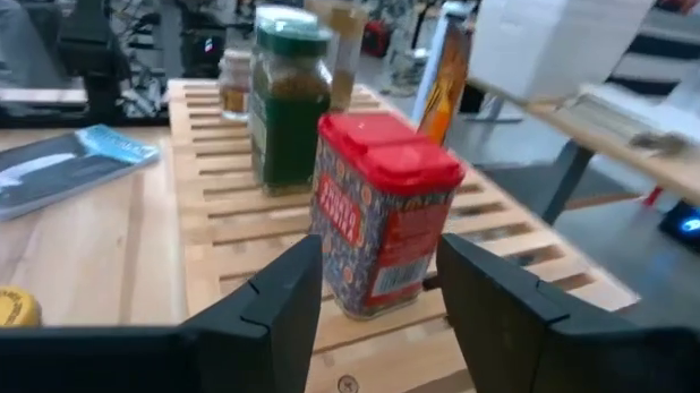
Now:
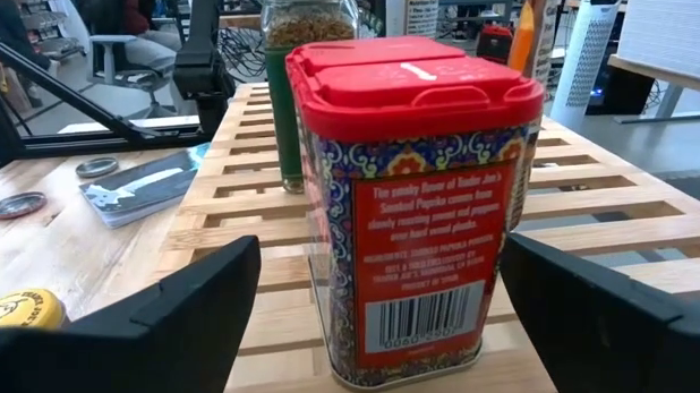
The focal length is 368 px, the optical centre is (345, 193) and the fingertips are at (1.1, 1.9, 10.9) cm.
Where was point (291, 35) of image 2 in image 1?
[288, 88]
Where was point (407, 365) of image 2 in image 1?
[388, 302]
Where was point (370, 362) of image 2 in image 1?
[372, 302]
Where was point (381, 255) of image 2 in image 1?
[394, 244]
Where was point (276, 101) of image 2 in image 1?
[268, 129]
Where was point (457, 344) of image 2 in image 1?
[411, 289]
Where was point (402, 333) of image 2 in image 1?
[391, 284]
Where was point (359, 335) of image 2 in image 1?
[370, 287]
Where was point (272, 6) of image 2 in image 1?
[272, 59]
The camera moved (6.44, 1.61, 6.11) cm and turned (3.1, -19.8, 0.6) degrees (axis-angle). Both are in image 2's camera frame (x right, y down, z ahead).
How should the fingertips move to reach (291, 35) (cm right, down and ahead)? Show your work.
Match in image 1: (288, 88)
Lens distortion: small
Corrected for the turn = (288, 88) rotated by (-3.1, 19.8, -0.6) degrees = (415, 109)
Shift in x = 415 - 291 = 124 px
Pixels from centre = 415 - 345 = 70 px
Depth = (focal length × move right - pixels from centre × move ahead) / shift = (368 × 6.44 - 70 × 6.11) / 124 = (2369.92 - 427.7) / 124 = 1942.22 / 124 = 15.7 cm
Right of the camera = (x - centre x) × depth / focal length = (291 - 345) × 15.7 / 368 = -2.3 cm
Down from the camera = (y - centre y) × depth / focal length = (35 - 193) × 15.7 / 368 = -6.7 cm
From the fingertips = (right, down, depth) - fingertips = (-2.3, -6.7, 15.7) - (1.1, 1.9, 10.9) = (-3.4, -8.6, 4.8) cm
Between the fingers? no
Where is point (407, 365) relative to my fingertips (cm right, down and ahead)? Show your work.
Match in image 1: (388, 302)
Lens distortion: small
Corrected for the turn = (388, 302) rotated by (-3.1, 19.8, -0.6) degrees = (532, 337)
Shift in x = 532 - 407 = 125 px
Pixels from centre = 532 - 345 = 187 px
Depth = (focal length × move right - pixels from centre × move ahead) / shift = (368 × 6.44 - 187 × 6.11) / 125 = (2369.92 - 1142.57) / 125 = 1227.35 / 125 = 9.8 cm
Right of the camera = (x - centre x) × depth / focal length = (407 - 345) × 9.8 / 368 = 1.7 cm
Down from the camera = (y - centre y) × depth / focal length = (365 - 193) × 9.8 / 368 = 4.6 cm
From the fingertips = (right, down, depth) - fingertips = (1.7, 4.6, 9.8) - (1.1, 1.9, 10.9) = (0.6, 2.7, -1.1) cm
Between the fingers? no
